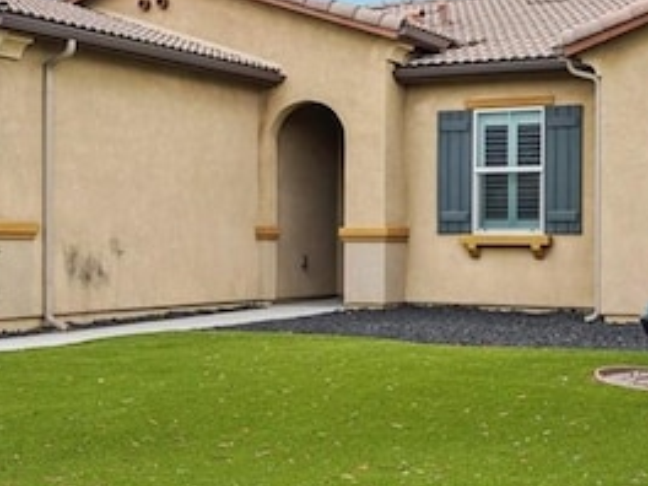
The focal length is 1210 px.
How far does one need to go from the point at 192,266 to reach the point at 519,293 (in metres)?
4.35

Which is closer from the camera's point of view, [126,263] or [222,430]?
[222,430]

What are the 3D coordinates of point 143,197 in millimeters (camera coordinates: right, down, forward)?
(-2267, -574, 15261)

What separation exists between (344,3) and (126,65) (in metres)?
3.40

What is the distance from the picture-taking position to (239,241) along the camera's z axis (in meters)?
17.2

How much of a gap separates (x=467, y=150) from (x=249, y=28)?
151 inches

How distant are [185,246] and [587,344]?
231 inches

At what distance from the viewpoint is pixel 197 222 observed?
16.3 meters

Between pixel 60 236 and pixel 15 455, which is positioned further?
pixel 60 236

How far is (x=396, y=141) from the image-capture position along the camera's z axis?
1680 centimetres

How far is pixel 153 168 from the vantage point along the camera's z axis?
1546cm

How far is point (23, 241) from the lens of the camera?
1345 cm

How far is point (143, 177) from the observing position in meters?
15.3

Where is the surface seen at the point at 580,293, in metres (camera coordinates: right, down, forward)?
(3.30, 0.64, 15.63)

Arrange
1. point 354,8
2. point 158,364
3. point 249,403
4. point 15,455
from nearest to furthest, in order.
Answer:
point 15,455, point 249,403, point 158,364, point 354,8

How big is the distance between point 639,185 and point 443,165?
294 centimetres

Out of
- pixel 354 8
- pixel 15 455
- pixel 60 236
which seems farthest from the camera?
pixel 354 8

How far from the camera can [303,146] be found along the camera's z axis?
18.6 m

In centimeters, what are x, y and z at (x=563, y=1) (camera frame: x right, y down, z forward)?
(418, -422, 2104)

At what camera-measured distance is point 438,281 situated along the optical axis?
16.8 metres

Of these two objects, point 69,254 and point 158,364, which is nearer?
point 158,364

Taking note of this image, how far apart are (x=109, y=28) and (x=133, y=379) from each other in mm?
6345

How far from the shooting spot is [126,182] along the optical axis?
15.0 meters
